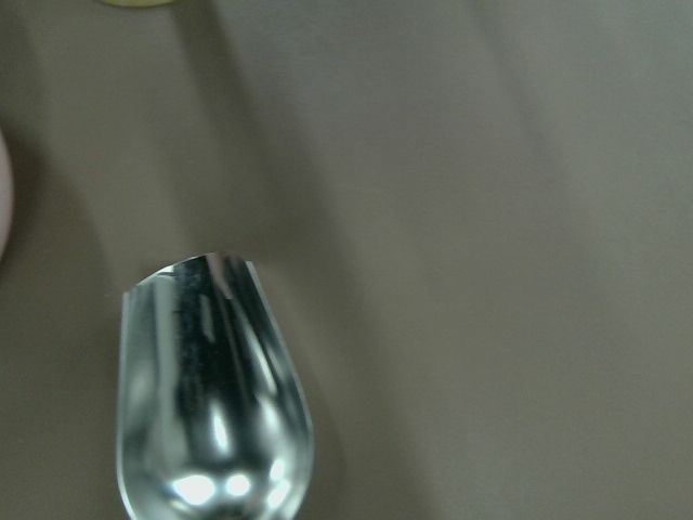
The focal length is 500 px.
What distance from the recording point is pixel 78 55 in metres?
0.29

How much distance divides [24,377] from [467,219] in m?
0.27

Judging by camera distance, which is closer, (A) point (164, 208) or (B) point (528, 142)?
(B) point (528, 142)

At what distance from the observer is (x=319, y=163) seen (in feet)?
0.90

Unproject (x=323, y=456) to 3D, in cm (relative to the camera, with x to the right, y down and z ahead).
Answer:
(-1.3, 10.7, 26.9)

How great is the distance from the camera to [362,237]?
0.27 metres

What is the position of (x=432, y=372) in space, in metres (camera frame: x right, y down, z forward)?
(0.045, 0.060, 0.264)

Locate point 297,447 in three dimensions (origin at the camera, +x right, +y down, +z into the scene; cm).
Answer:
(-2.5, 9.3, 24.6)

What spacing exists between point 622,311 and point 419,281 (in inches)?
4.03

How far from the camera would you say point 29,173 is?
11.45 inches

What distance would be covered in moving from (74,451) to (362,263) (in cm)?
19.8

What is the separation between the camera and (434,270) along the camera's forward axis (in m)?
0.27

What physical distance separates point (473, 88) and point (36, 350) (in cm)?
28.7

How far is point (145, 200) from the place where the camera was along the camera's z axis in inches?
11.22

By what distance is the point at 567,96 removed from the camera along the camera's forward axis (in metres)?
0.26

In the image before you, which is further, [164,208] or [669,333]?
[164,208]

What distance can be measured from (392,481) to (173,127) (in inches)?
9.02

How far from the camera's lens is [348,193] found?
27.1 centimetres

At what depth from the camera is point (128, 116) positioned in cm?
28.7

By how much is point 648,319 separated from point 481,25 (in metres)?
0.17
